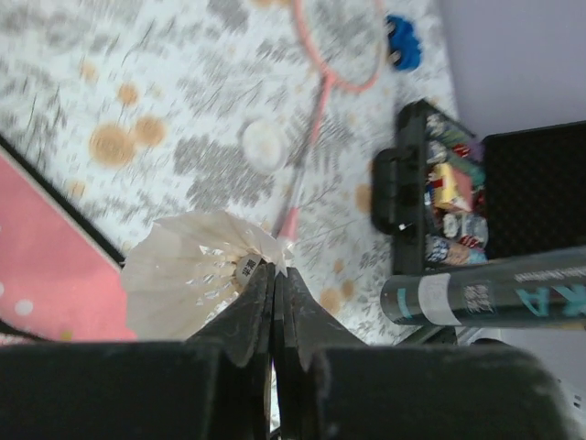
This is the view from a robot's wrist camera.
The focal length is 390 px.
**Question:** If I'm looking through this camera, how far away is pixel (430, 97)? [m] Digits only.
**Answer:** 0.771

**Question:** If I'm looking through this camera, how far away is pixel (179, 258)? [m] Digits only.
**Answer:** 0.158

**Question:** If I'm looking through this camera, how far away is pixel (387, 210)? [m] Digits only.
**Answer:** 0.601

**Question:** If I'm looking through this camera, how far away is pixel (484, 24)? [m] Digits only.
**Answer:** 0.797

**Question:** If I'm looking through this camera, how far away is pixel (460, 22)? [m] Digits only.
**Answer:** 0.829

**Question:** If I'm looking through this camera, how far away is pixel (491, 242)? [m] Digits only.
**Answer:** 0.736

